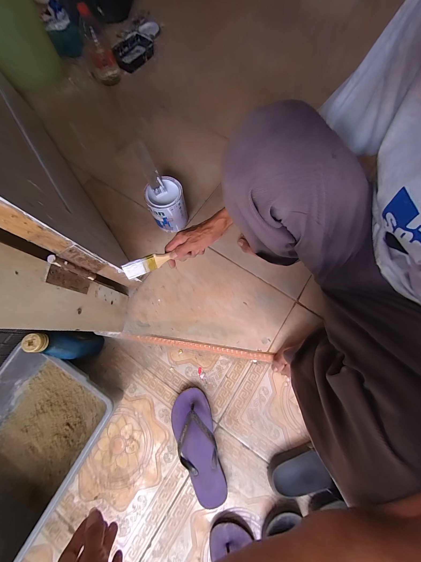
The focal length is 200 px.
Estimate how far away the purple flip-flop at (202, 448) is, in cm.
52.2
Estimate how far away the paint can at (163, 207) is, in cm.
59.9
